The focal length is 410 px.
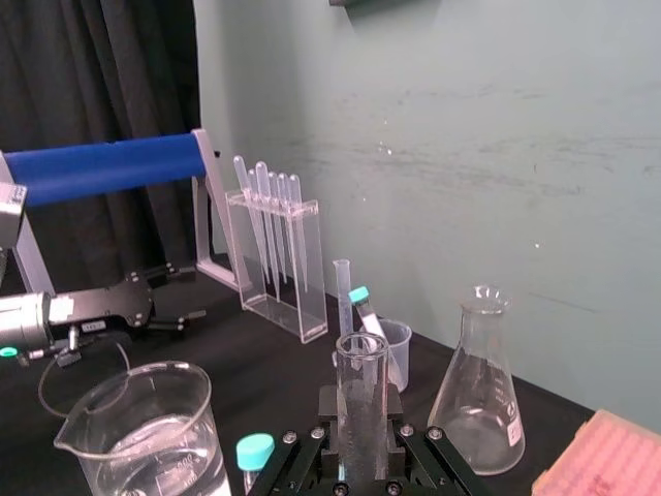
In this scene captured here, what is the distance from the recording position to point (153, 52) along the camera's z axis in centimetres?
87.8

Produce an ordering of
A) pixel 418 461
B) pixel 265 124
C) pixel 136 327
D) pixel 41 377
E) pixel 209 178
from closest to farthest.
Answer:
pixel 418 461
pixel 136 327
pixel 41 377
pixel 209 178
pixel 265 124

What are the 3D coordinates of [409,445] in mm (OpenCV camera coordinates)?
(26, 68, 143)

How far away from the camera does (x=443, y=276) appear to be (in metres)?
0.831

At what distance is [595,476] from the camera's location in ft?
0.911

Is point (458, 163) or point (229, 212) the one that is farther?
point (458, 163)

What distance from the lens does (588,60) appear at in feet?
1.781

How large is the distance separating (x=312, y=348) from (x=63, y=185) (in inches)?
15.80

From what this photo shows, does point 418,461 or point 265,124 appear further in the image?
point 265,124

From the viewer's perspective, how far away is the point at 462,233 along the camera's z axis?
76.9 centimetres

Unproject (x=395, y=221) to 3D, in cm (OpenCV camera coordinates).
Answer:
(13.2, -7.2, 89.1)

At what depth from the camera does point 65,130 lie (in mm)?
1020

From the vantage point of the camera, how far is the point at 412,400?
0.436 meters

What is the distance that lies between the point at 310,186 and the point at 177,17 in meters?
0.574

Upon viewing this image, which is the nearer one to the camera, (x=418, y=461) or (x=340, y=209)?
(x=418, y=461)

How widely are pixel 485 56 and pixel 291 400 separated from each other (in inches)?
23.31

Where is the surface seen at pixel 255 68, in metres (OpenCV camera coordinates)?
(-0.221, -0.521, 1.135)

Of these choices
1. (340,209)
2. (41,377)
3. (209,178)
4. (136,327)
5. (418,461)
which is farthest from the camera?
(340,209)

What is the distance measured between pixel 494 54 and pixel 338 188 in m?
0.470

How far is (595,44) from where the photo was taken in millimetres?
532

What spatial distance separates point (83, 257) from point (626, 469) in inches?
47.56

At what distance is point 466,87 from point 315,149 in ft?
1.452

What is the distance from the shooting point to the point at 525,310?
2.333 feet
